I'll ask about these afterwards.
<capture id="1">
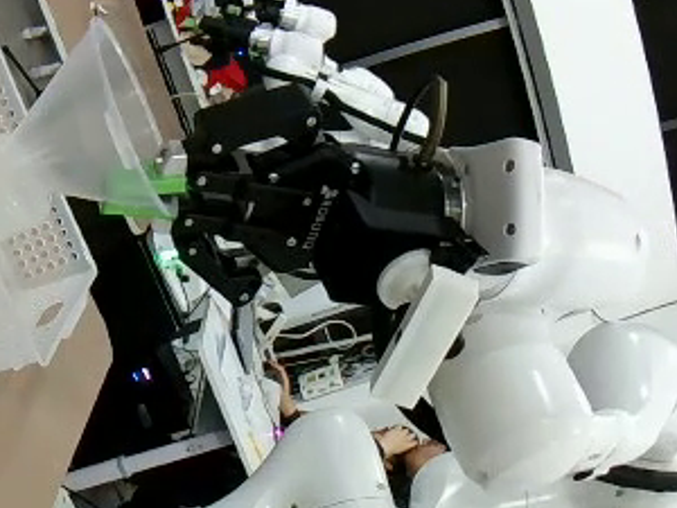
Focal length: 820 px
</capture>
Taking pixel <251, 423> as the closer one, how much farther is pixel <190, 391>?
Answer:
Roughly 1.9 ft.
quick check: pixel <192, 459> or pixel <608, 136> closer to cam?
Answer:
Pixel <192, 459>.
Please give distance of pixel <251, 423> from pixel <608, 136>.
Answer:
Roughly 10.4 ft.
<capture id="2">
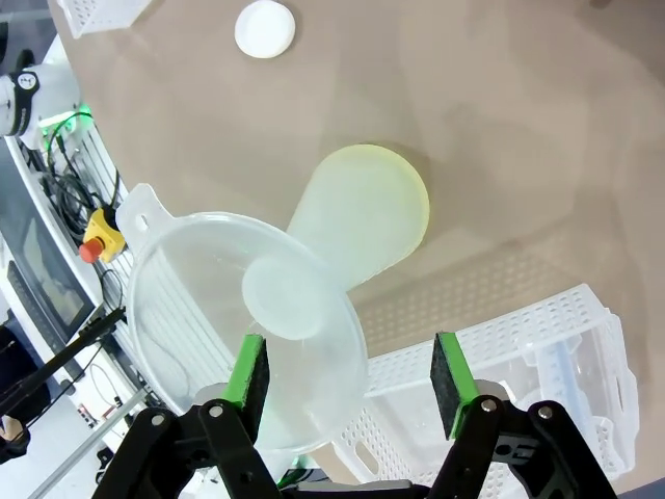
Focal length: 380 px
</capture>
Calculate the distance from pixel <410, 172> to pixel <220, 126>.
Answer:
Roughly 0.6 ft.
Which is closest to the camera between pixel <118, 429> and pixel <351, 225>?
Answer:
Pixel <351, 225>.
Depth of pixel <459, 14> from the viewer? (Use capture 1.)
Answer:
Roughly 14.6 ft.
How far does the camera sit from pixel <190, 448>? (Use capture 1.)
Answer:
Roughly 6.9 ft.
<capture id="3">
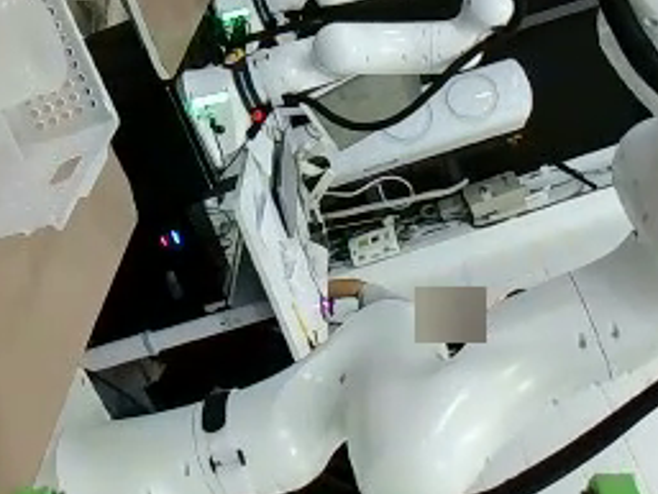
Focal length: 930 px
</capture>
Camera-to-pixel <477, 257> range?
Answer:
Roughly 15.9 ft.
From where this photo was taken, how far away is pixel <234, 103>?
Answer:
Roughly 6.4 ft.
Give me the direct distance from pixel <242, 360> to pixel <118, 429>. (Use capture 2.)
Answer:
Roughly 4.0 ft.
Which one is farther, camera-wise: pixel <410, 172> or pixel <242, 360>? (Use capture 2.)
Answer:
Pixel <410, 172>.
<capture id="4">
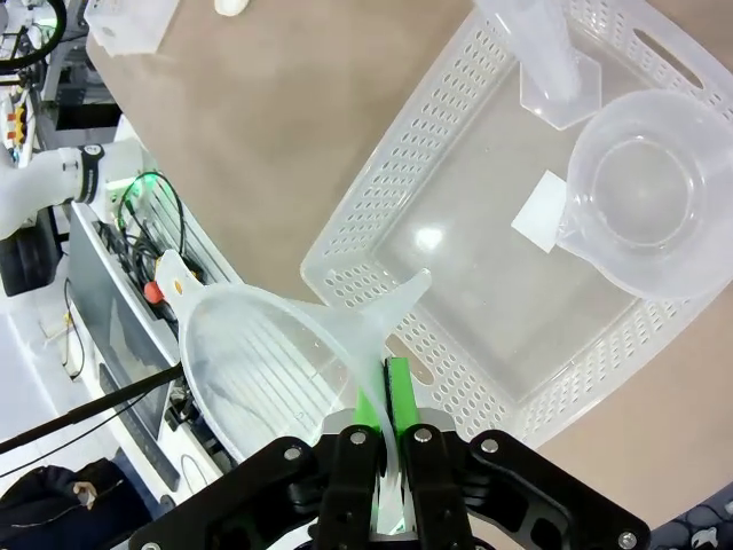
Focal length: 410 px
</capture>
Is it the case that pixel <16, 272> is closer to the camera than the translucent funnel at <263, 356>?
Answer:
No.
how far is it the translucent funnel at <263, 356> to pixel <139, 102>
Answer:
Roughly 1.9 ft.
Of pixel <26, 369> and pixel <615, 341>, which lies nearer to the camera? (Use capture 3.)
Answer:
Pixel <26, 369>.
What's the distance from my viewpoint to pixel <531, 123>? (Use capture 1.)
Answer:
Roughly 15.4 ft.
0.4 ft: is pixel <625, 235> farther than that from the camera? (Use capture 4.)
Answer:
Yes.
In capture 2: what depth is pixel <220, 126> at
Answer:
Roughly 1.1 ft.
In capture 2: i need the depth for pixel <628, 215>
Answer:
Roughly 0.8 ft.
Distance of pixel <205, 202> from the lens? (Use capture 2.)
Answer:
Roughly 1.2 ft.
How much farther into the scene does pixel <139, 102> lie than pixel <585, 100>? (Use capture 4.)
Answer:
Roughly 0.9 ft.
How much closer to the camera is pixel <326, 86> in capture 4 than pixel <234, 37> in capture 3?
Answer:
6.4 ft.
